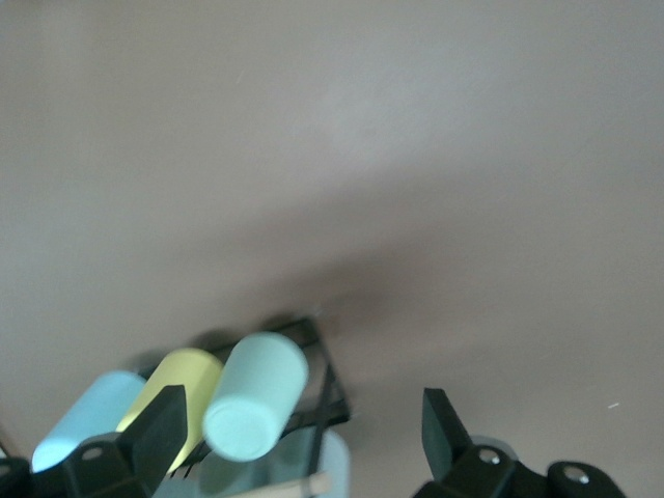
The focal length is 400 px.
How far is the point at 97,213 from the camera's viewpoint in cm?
42.9

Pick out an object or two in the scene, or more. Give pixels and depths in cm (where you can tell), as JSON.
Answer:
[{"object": "mint cup", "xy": [254, 398], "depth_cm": 28.6}, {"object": "rack", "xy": [332, 389]}, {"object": "blue cup", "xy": [88, 416], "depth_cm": 33.3}]

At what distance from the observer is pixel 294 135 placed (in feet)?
1.303

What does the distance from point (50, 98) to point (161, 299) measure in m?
0.234

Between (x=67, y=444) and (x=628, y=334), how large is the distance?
53.8 centimetres

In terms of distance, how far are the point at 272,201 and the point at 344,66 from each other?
14.9 cm

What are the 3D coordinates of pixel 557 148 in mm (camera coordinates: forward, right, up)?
(384, 215, 98)

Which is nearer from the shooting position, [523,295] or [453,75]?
[453,75]

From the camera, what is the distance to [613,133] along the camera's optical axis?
378 mm

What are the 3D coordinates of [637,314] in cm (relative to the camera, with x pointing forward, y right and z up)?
(41.8, 31.9, -6.8)

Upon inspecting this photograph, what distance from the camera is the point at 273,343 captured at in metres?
0.344

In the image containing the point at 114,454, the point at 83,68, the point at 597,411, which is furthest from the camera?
the point at 597,411

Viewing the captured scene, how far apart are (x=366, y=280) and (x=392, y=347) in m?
0.082

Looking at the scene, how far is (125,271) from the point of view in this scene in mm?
443

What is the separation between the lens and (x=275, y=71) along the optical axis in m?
0.384

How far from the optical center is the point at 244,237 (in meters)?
0.425

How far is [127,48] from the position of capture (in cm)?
38.8

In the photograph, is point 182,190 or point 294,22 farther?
point 182,190
